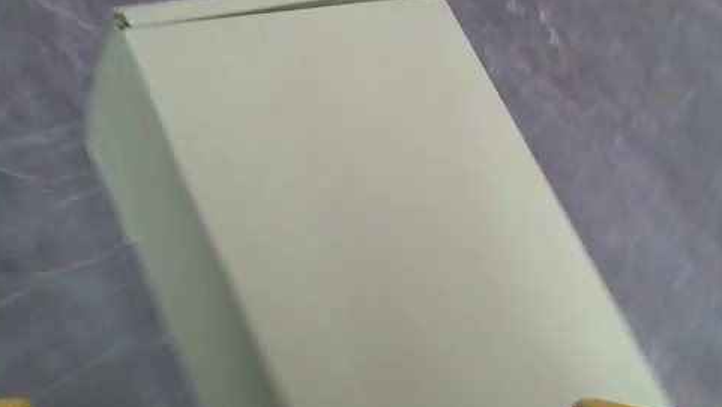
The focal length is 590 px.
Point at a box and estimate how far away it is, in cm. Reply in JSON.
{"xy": [392, 317], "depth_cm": 12.5}
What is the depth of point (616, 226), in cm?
23.9
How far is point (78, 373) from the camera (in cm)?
13.3
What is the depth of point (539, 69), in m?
0.256
